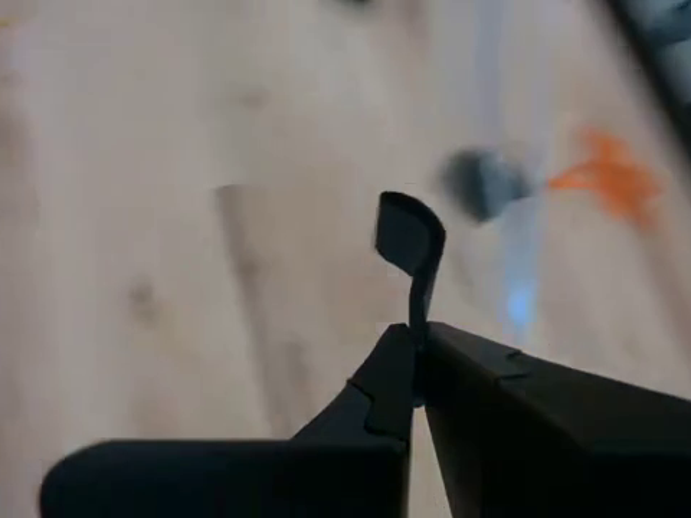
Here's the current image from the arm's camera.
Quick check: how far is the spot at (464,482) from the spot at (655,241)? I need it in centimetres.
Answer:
The 3D distance between the spot at (464,482) and the spot at (655,241) comes to 34.3cm.
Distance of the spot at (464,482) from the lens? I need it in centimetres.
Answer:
The z-distance from the camera to the spot at (464,482) is 7.1cm.
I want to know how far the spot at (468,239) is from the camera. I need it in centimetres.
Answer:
The spot at (468,239) has a depth from the camera of 30.6cm.
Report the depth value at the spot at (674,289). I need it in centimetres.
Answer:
The spot at (674,289) sits 32.5cm from the camera.
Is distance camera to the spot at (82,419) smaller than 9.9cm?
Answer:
No
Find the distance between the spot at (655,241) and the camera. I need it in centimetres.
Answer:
In camera coordinates, the spot at (655,241) has a depth of 33.6cm.
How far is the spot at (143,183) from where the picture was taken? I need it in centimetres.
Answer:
The estimated depth of the spot at (143,183) from the camera is 27.8cm.
